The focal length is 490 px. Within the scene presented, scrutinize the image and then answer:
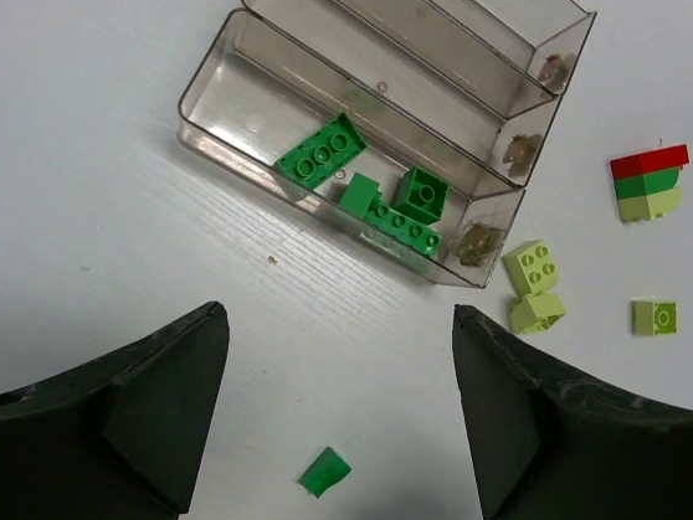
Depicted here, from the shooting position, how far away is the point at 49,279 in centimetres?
30.5

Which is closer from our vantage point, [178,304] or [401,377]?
[178,304]

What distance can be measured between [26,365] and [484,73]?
15.79 inches

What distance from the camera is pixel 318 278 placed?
14.25 inches

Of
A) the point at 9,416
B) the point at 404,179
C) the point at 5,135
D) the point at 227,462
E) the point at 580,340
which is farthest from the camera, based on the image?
the point at 580,340

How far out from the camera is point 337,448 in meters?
0.364

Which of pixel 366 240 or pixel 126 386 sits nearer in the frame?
pixel 126 386

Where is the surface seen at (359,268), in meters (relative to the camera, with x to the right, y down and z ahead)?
(0.010, 0.007, 0.373)

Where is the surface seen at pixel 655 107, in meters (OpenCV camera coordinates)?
(0.310, -0.153, 0.478)

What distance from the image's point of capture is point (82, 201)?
1.024 feet

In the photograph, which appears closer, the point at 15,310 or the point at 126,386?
the point at 126,386

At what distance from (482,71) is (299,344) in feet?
0.894

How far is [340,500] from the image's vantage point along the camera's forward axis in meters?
0.364

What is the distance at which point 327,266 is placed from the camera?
0.364 metres

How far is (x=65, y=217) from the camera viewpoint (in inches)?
12.15

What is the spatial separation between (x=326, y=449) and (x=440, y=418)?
3.84 inches

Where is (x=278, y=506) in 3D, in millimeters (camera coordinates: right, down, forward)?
(-49, 178, 349)

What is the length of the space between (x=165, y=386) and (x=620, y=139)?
0.491 m

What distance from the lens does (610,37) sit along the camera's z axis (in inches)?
18.12

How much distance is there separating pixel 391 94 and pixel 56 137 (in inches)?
9.32

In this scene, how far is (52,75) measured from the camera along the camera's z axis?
308 mm

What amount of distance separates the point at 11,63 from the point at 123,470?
314 millimetres

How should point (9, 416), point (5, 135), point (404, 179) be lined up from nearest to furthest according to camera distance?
point (9, 416) < point (5, 135) < point (404, 179)
